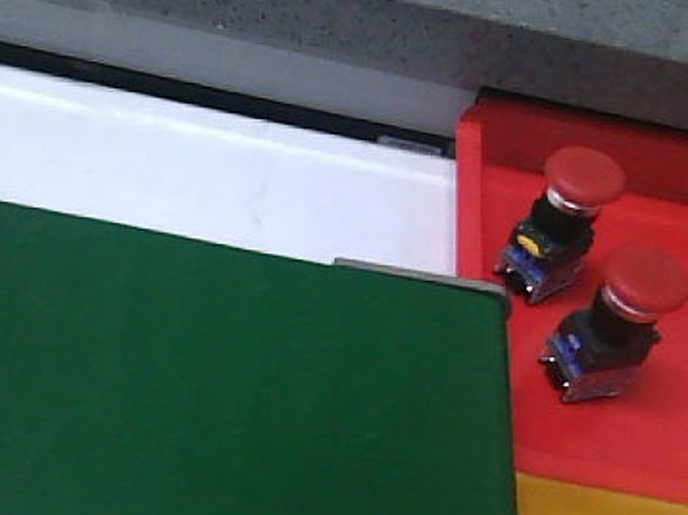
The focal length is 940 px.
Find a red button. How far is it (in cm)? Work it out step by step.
Position in the image: (585, 173)
Opposite edges: (548, 158), (620, 195)
Size in pixels = sqrt((620 - 548)**2 + (195 - 158)**2) = 81 px
Real size ~ 3.7 cm
Distance = focal length * real size / size in pixels = 940 * 3.7 / 81 = 42.9 cm
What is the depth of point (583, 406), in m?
0.459
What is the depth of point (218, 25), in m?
0.506
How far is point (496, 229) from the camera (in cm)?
52.6
